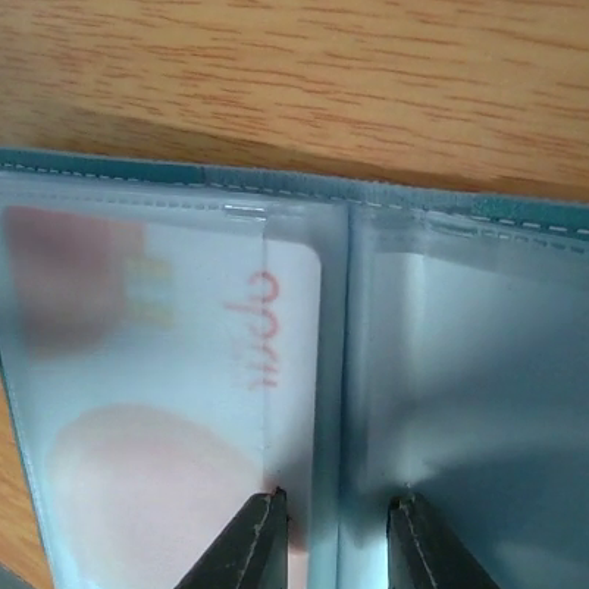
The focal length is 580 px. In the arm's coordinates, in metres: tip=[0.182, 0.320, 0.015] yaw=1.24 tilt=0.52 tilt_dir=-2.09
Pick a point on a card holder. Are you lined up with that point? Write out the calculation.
Card holder: pixel (580, 375)
Where the gripper would land: (337, 523)
Error right in the image ~ 0.032 m
Error up in the image ~ 0.033 m
Image right, in the arm's axes = (cos(yaw), sin(yaw)) = (cos(1.24), sin(1.24)) = (0.325, 0.946)
Image up, in the arm's axes = (-sin(yaw), cos(yaw)) = (-0.946, 0.325)
Move = error right * image right + error up * image up = 0.032 * (0.325, 0.946) + 0.033 * (-0.946, 0.325) = (-0.021, 0.041) m
New position = tip + move = (0.182, 0.320) + (-0.021, 0.041) = (0.161, 0.361) m
Distance to move = sqrt((-0.021)**2 + 0.041**2) = 0.046 m
Lined up (within 0.02 m)? 0.046 >= 0.02, so no
